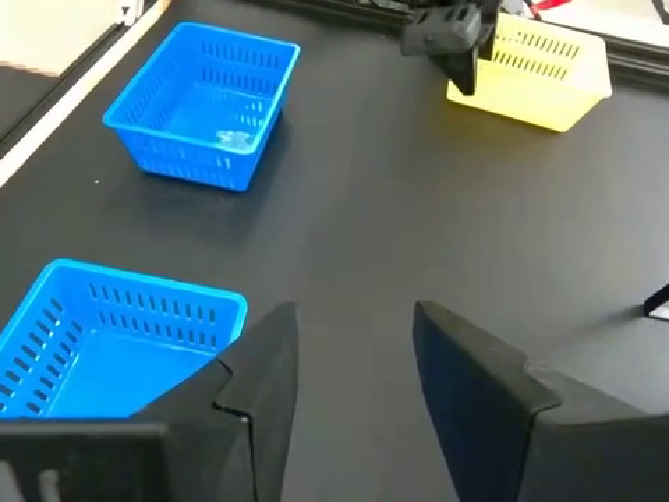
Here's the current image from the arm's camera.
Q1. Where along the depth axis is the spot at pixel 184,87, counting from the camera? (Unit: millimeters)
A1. about 420 millimeters

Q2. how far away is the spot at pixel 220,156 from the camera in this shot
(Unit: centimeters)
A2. about 32.3 centimeters

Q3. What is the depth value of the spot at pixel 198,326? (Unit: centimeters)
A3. about 26.1 centimeters

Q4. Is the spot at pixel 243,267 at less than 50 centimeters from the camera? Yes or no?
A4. yes

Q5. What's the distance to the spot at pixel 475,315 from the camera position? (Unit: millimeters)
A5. about 323 millimeters

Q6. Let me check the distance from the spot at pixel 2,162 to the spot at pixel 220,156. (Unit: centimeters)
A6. about 18.6 centimeters

